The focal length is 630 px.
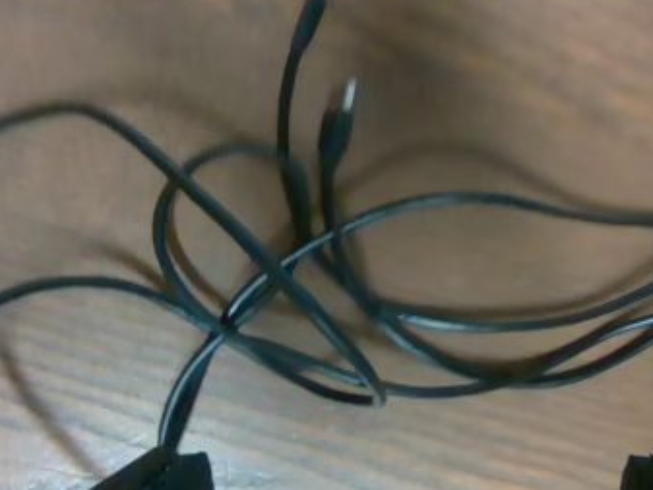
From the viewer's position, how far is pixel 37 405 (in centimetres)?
24.7

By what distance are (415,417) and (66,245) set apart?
0.152 m

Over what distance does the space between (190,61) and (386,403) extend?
16.2cm

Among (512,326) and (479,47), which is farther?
(479,47)

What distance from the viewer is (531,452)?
10.12 inches

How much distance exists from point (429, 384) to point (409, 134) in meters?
0.107

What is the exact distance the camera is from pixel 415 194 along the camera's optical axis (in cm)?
26.9

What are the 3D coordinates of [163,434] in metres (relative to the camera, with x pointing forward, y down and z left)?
(0.247, 0.072, 0.060)

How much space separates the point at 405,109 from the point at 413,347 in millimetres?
103

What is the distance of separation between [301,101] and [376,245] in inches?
2.69

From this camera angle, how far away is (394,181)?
26.9cm

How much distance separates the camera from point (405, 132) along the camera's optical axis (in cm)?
27.3

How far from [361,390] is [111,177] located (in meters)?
0.129

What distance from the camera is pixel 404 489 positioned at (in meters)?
0.251

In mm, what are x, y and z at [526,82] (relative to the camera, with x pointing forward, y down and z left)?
(281, -75, -92)

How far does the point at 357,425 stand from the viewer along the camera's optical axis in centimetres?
25.4

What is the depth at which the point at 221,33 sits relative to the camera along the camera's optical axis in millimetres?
273

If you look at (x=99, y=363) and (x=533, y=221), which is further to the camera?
(x=533, y=221)

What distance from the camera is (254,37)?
10.79 inches

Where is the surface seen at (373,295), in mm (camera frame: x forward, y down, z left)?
(261, 21, -20)

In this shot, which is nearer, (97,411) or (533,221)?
(97,411)
